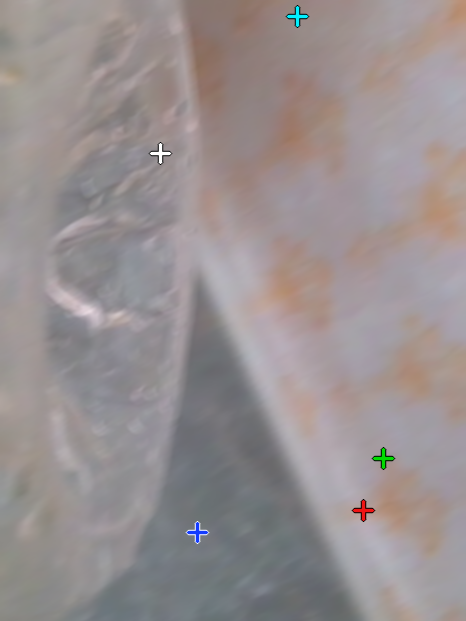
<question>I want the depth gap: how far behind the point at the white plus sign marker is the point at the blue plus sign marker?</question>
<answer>About 27.7cm further away.</answer>
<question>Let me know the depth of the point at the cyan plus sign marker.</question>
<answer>The camera is 38.2cm from the point at the cyan plus sign marker.</answer>
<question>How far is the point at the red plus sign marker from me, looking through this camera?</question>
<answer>I'd say 47.6cm.</answer>
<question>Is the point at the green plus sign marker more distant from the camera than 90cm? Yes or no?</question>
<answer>No.</answer>
